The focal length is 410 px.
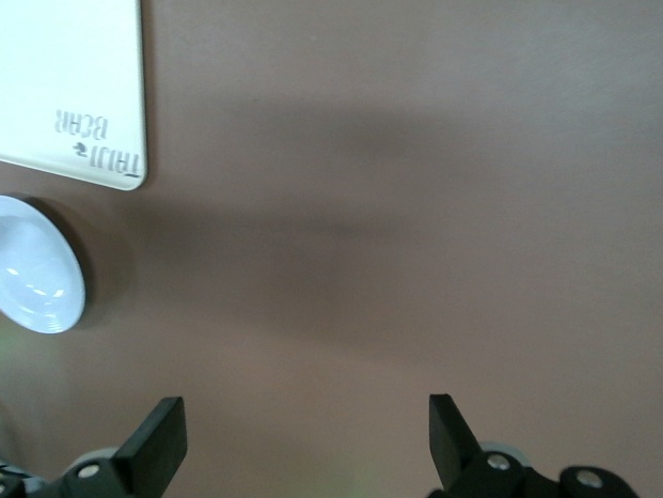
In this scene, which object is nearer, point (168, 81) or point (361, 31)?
point (361, 31)

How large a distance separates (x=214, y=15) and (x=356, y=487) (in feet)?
2.094

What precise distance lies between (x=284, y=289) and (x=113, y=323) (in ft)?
1.023

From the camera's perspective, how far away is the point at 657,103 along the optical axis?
34.3 cm

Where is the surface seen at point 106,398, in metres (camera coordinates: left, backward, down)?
(0.390, -0.711, 0.258)

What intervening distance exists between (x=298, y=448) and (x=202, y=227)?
35.2cm

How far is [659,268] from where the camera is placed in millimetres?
384

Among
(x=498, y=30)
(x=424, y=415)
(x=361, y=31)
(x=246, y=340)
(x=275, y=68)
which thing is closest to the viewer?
(x=498, y=30)

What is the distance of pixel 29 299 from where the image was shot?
0.647m

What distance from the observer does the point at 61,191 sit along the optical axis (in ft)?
1.923

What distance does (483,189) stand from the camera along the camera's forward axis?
410mm

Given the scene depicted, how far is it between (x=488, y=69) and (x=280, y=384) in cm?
46.0

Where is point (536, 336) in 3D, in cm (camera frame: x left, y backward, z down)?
(-22.2, -44.2, 9.4)

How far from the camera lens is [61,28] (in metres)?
0.494

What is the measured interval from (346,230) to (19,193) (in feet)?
1.652

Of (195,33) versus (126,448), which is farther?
(195,33)

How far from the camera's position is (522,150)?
0.387 metres

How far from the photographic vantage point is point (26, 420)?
0.818m

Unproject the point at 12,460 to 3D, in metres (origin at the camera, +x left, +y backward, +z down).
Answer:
(0.686, -0.888, 0.454)

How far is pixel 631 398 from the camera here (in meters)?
0.431

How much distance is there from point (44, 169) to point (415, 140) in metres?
0.510

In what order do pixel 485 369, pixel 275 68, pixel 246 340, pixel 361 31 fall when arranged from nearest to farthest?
pixel 361 31 → pixel 275 68 → pixel 485 369 → pixel 246 340

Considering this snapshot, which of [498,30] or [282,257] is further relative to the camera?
[282,257]
